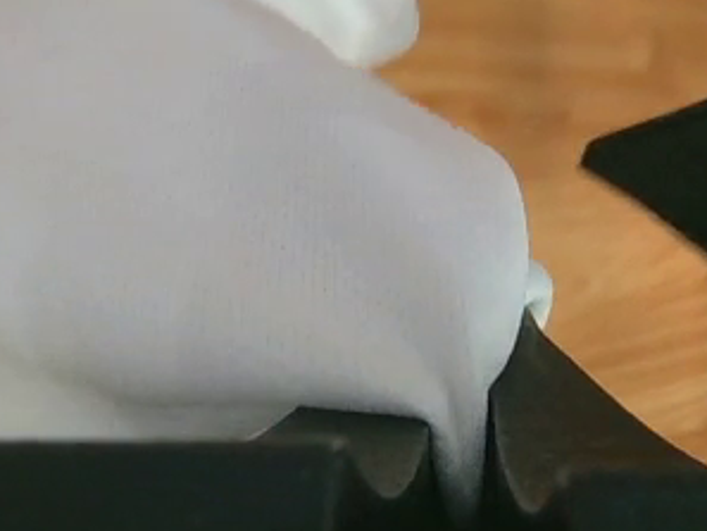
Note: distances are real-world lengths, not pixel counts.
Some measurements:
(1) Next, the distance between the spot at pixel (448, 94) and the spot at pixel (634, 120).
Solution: around 12.5 cm
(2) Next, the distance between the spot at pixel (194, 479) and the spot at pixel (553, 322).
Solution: around 47.0 cm
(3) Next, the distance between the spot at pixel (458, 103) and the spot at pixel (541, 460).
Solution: around 39.0 cm
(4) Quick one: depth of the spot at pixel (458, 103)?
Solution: around 44.9 cm
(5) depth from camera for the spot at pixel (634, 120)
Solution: around 50.3 cm
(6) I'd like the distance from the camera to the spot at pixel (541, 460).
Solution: around 7.3 cm
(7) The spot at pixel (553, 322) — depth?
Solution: around 49.0 cm
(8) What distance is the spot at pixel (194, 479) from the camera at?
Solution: around 3.5 cm
